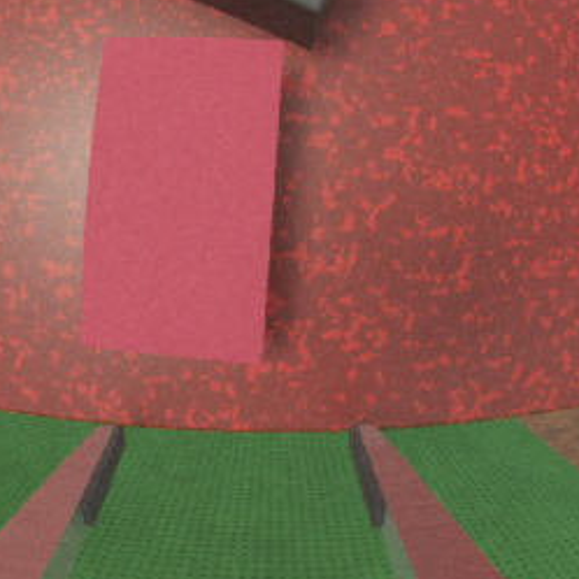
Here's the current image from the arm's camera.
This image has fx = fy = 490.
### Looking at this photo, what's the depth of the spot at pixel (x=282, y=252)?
approximately 13.2 cm

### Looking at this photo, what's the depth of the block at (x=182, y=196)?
approximately 10.8 cm

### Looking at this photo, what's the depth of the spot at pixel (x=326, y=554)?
approximately 57.1 cm

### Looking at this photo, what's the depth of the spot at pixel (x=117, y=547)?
approximately 55.7 cm

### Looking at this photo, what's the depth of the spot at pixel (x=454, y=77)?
approximately 12.7 cm

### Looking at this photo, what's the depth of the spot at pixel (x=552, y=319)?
approximately 13.7 cm

